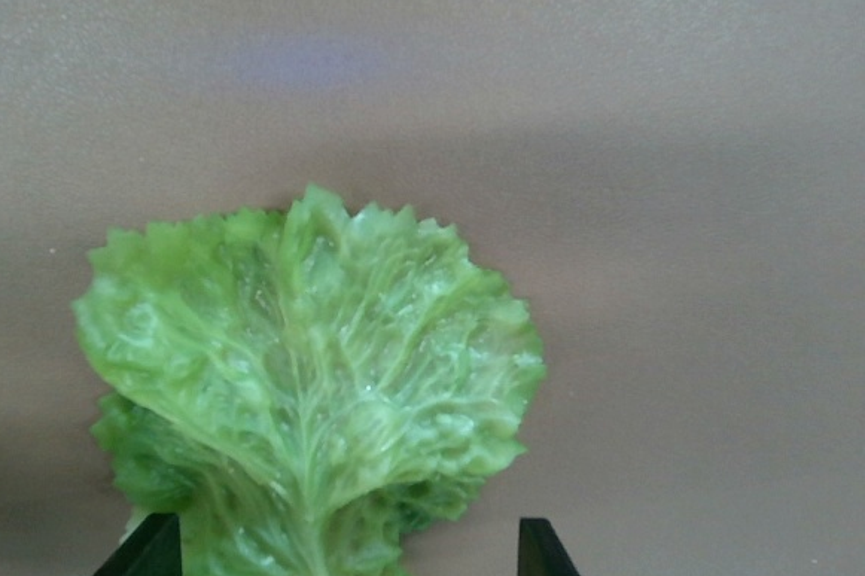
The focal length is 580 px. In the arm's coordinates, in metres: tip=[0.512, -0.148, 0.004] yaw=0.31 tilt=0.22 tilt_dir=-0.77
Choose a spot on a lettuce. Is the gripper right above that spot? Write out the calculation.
Lettuce: pixel (323, 377)
Spot straight below the gripper: (354, 530)
Gap right in the image ≈ -0.006 m
Gap up in the image ≈ 0.050 m
Image right, in the arm's axes = (cos(yaw), sin(yaw)) = (cos(0.31), sin(0.31)) = (0.952, 0.305)
Image up, in the arm's axes = (-sin(yaw), cos(yaw)) = (-0.305, 0.952)
Move = gap right × image right + gap up × image up = -0.006 × (0.952, 0.305) + 0.050 × (-0.305, 0.952) = (-0.021, 0.046) m
Target = tip + move = (0.512, -0.148) + (-0.021, 0.046) = (0.491, -0.102) m
Distance to move = √((-0.021)² + 0.046²) = 0.051 m
Lined up (within 0.02 m)? 0.051 ≥ 0.02, so no
